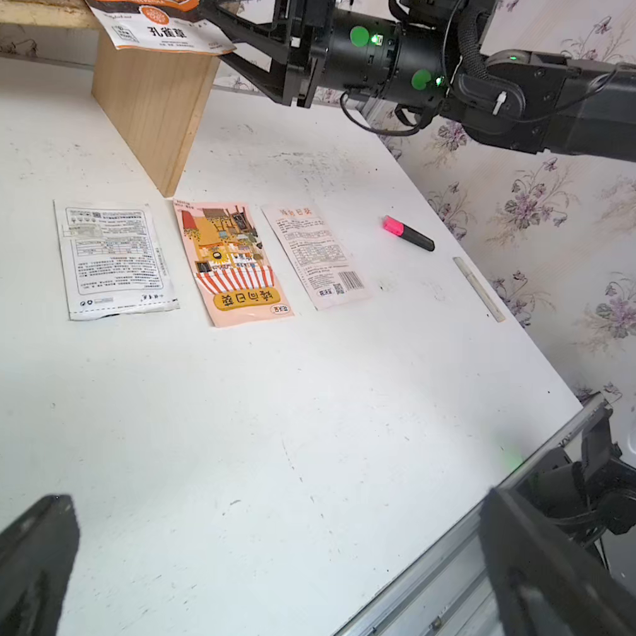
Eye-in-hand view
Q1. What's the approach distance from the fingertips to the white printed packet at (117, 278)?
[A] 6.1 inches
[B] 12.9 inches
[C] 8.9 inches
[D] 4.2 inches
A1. B

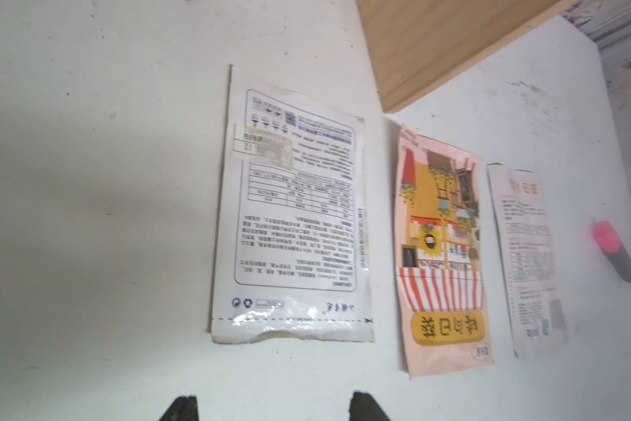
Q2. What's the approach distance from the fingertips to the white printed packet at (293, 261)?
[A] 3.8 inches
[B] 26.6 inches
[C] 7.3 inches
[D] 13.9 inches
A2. A

